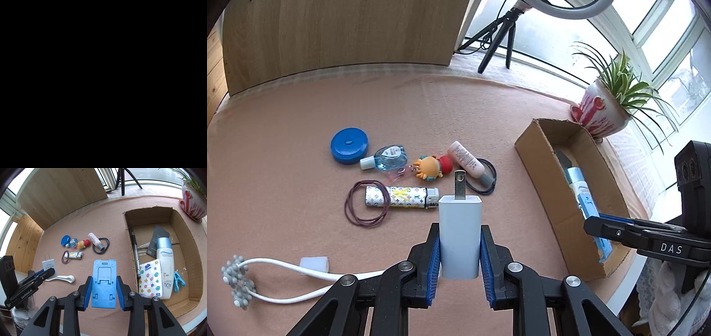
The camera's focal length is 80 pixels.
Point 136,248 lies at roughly 18 cm from the camera.
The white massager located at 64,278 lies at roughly 24 cm from the camera.
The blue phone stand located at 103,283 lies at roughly 11 cm from the camera.
